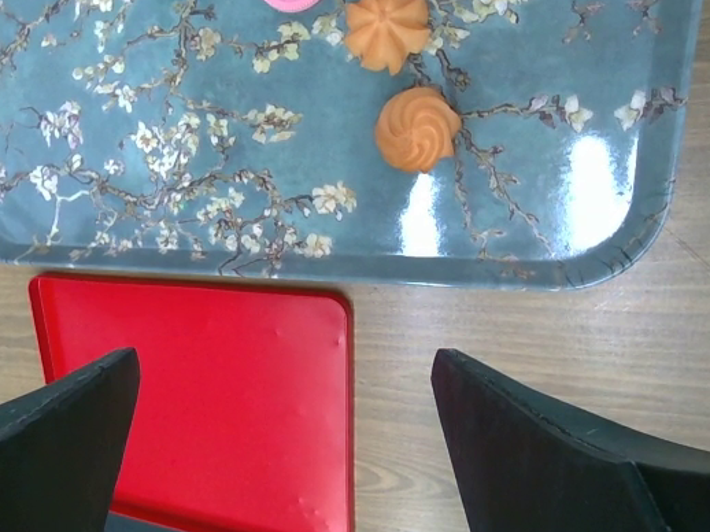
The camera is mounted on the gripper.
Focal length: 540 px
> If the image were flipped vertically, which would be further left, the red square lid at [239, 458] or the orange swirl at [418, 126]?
the red square lid
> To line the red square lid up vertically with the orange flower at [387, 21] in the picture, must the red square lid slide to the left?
no
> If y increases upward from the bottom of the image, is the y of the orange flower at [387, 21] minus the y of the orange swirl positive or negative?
positive
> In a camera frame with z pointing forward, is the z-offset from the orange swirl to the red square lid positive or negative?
positive
